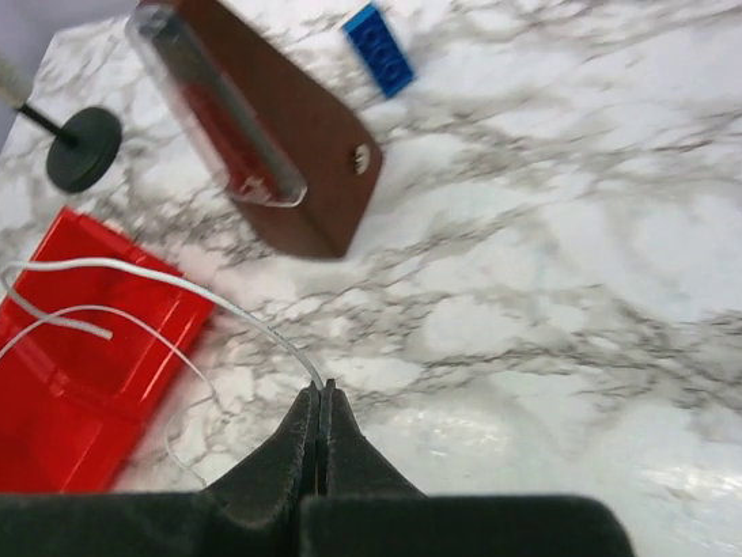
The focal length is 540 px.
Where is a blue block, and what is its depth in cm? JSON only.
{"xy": [371, 37], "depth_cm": 42.4}
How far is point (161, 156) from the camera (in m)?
0.58
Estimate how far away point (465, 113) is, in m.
0.42
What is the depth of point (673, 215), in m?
0.33
